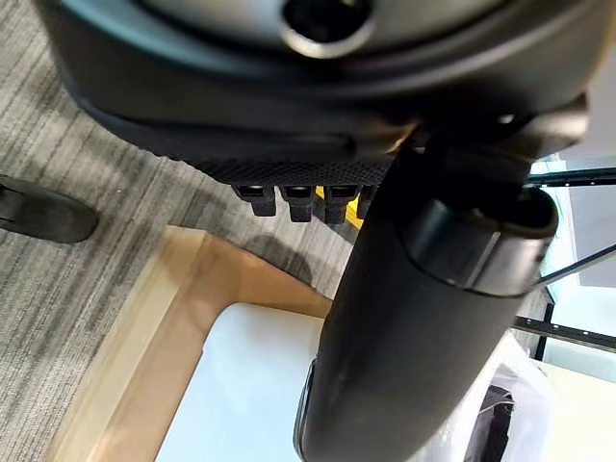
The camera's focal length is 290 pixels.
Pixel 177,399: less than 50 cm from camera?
yes
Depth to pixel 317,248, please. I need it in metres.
Roughly 0.734 m from the viewpoint.
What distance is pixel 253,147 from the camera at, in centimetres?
6.2 cm or so.
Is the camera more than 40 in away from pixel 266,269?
no
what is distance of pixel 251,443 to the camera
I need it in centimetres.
Somewhere near 26.3 cm.
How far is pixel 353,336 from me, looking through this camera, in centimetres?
It's about 7.4 cm away.
